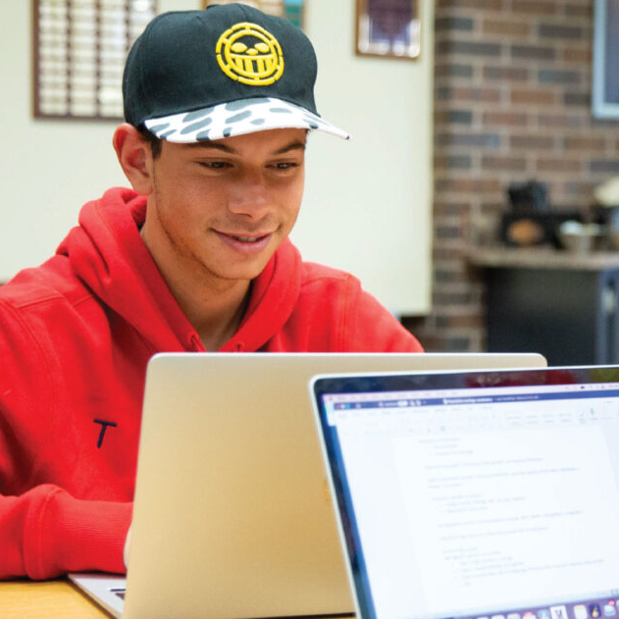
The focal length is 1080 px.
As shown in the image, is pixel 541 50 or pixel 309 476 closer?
pixel 309 476

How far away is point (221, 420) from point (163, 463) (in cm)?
7

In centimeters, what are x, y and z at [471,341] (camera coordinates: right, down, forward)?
(63, 13, 420)

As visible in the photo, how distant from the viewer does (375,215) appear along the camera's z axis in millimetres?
4057

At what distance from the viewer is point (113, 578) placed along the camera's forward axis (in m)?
1.17

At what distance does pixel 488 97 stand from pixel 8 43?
1.77m

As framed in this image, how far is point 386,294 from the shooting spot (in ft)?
13.5

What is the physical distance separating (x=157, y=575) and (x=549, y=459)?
0.38 metres

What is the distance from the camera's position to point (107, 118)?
3638 mm

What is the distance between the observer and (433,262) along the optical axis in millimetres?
4183

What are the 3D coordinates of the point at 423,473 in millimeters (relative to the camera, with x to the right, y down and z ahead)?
(94, 136, 898)

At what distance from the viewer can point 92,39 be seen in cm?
359

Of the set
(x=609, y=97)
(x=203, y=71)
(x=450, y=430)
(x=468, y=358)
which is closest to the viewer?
(x=450, y=430)

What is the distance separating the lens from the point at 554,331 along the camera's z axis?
12.7 feet

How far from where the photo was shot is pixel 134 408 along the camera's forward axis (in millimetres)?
1477

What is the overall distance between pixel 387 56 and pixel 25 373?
113 inches

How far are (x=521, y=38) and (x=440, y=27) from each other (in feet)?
1.10

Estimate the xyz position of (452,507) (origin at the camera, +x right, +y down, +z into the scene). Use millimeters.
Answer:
(119, 165, 898)

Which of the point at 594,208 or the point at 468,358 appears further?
the point at 594,208

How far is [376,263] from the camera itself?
4.08 metres

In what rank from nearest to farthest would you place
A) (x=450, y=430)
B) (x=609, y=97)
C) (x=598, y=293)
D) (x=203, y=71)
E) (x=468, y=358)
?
1. (x=450, y=430)
2. (x=468, y=358)
3. (x=203, y=71)
4. (x=598, y=293)
5. (x=609, y=97)

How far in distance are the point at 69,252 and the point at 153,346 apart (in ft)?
0.62

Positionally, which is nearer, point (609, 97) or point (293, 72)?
point (293, 72)
